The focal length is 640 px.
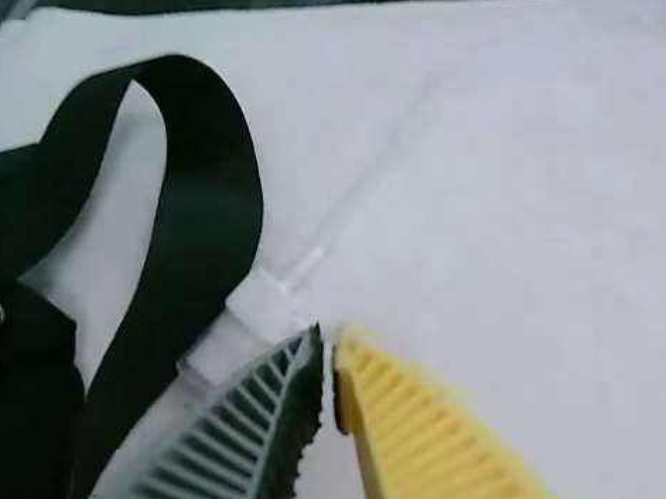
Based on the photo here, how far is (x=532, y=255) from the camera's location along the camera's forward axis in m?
0.189

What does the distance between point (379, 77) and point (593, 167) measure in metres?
0.089

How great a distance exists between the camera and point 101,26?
1.066 ft

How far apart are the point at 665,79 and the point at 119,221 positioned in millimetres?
204

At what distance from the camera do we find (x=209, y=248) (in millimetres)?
223

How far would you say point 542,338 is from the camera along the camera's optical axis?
0.177m

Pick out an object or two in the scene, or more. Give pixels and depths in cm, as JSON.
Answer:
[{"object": "black strap", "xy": [202, 191], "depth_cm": 23.4}]

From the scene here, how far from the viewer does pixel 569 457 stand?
6.30 inches

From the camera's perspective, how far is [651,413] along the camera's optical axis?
15.9 centimetres

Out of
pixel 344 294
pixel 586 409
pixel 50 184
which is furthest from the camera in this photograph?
pixel 50 184

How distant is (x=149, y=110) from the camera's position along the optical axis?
28.2cm

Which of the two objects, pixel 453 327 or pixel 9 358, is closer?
pixel 453 327

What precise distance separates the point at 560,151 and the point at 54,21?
0.900 feet

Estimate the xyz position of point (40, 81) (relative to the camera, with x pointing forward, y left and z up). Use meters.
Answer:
(0.320, 0.142, 0.082)

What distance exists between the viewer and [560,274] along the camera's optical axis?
0.184 meters

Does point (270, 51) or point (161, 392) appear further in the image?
point (270, 51)

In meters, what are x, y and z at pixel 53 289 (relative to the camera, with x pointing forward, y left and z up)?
(0.254, 0.108, -0.015)

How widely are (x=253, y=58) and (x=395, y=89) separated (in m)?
0.069
